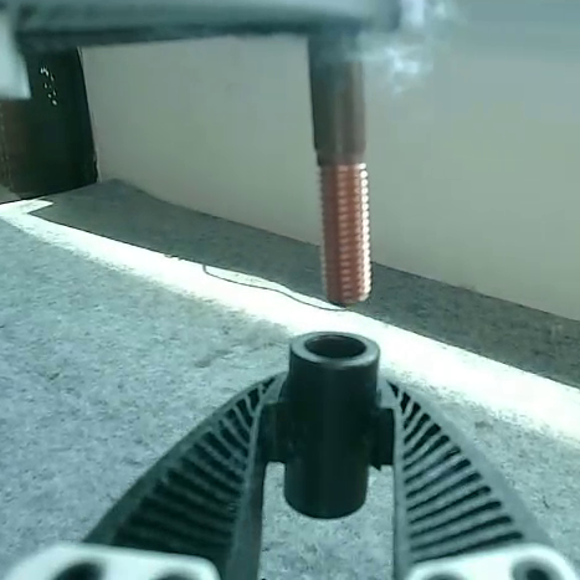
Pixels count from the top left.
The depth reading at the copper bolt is 11.0 centimetres.
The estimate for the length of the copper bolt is 5.3 centimetres.
